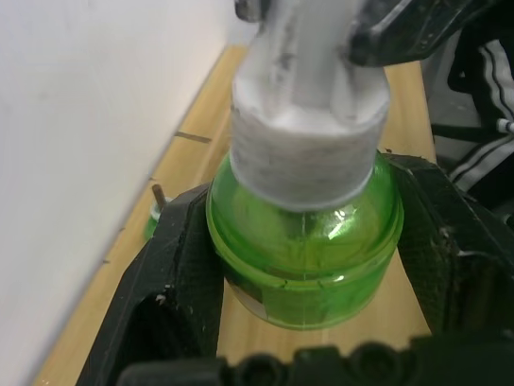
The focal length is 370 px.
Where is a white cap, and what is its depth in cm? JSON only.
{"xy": [310, 114], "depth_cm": 5.8}
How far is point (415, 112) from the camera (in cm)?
40.5
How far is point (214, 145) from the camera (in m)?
0.379
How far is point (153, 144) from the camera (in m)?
0.420
